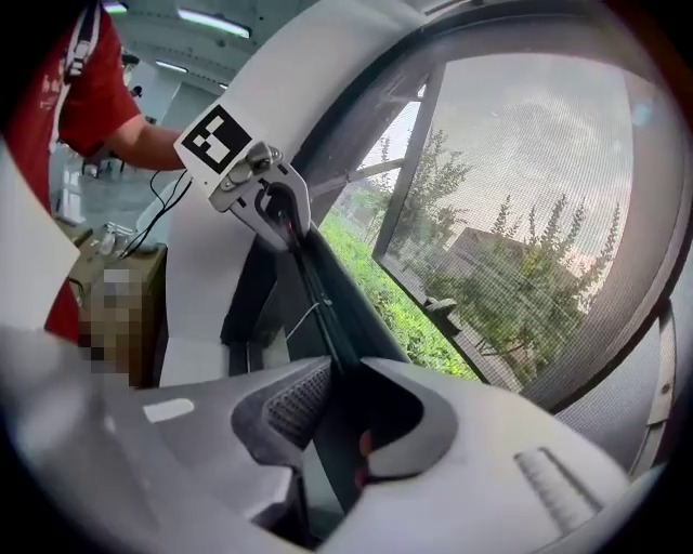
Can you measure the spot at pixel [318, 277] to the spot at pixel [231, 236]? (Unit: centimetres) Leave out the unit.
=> 40.8
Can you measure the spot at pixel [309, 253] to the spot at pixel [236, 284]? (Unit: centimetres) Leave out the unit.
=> 44.9
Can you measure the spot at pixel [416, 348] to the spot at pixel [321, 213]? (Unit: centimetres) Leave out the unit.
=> 51.7
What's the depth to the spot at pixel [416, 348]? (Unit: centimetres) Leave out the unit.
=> 47.7
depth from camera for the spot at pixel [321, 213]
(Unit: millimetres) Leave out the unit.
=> 481
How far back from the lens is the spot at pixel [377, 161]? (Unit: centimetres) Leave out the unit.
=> 43.2
